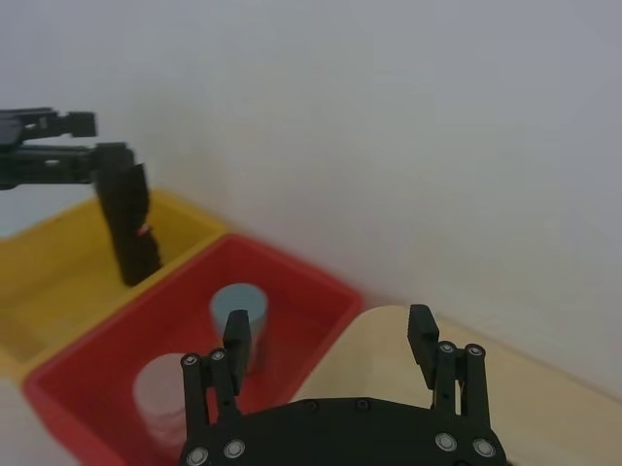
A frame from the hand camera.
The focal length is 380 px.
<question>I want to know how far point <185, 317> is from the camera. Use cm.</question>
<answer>That's 41.4 cm.</answer>
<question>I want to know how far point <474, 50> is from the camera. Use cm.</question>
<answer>That's 23.7 cm.</answer>
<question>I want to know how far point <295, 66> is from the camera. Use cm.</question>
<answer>That's 32.1 cm.</answer>
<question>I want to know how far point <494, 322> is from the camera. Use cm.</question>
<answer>That's 33.9 cm.</answer>
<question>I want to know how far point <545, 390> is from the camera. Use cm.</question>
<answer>That's 31.8 cm.</answer>
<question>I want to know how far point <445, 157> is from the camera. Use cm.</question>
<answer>That's 28.7 cm.</answer>
